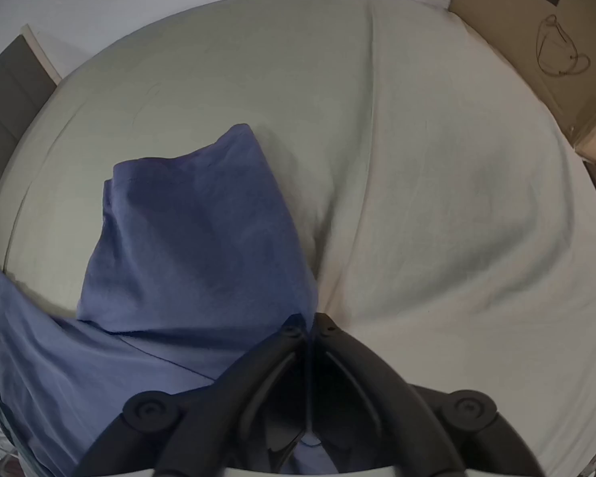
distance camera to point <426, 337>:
11 cm
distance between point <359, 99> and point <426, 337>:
19 cm
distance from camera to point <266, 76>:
19 cm
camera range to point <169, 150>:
17 cm
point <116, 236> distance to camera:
15 cm
